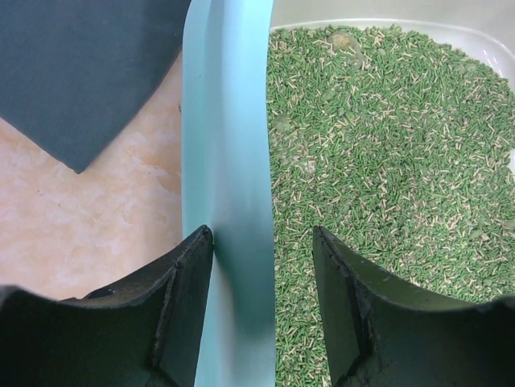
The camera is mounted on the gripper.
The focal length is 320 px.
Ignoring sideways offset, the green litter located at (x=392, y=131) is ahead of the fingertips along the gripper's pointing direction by 0.15 metres.
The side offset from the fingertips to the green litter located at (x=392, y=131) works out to 0.12 metres to the right.
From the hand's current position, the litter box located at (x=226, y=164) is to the left.
